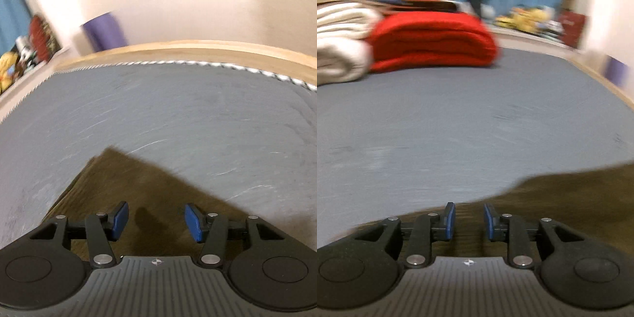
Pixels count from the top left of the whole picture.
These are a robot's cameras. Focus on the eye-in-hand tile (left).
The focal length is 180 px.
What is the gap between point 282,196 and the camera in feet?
0.49

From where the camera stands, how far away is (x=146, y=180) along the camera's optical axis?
0.20m

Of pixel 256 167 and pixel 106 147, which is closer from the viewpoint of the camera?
pixel 256 167

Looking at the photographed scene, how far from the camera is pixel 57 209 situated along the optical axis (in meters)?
0.20

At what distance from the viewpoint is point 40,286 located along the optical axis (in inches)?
1.45

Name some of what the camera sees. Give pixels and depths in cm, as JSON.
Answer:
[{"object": "pants", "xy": [122, 185], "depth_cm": 20.2}, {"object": "mat", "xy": [183, 110], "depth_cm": 28.4}]

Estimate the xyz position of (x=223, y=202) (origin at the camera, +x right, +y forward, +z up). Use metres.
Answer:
(0.064, 0.169, -0.043)

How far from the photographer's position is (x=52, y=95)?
0.68 metres

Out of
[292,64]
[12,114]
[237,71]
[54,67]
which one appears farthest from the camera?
[54,67]

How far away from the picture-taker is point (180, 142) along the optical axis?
0.24 m

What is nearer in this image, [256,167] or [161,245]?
[161,245]

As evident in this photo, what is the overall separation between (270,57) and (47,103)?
75.4cm

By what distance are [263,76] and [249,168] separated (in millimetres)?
226

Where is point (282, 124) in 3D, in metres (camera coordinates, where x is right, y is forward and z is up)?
(0.168, 0.205, 0.048)

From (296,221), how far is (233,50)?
1.074ft

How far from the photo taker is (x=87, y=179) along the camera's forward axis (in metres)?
0.24

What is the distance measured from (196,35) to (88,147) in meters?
0.72

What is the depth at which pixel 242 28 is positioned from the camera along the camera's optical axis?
0.52 metres
